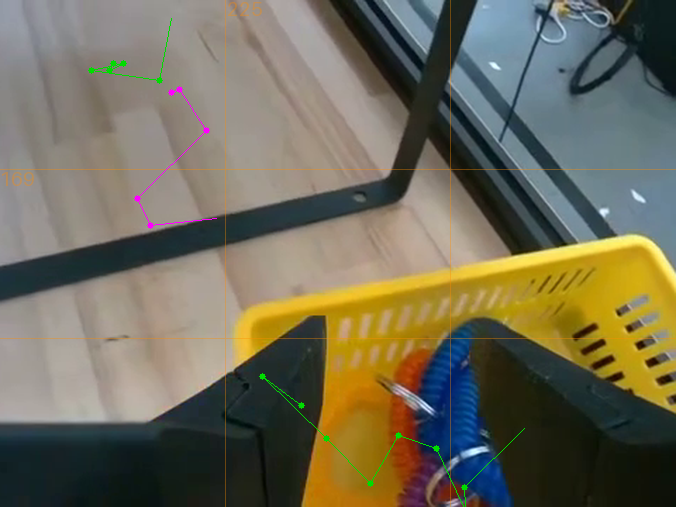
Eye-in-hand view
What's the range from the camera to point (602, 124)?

Close to 62.5 in.

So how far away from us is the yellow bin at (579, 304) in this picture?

About 7.2 in from the camera.

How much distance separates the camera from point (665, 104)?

The depth is 67.0 in.

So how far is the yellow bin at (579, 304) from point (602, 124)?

Approximately 67.6 in.

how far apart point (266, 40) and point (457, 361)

It's about 8.8 in.

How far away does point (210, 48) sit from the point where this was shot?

Estimated at 10.5 in.

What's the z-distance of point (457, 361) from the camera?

Roughly 6.0 in from the viewpoint.

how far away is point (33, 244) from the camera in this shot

Its depth is about 7.5 in.

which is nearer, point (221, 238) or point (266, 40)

Point (221, 238), by the look of it.

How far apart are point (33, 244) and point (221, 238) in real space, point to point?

2.9 in or so.

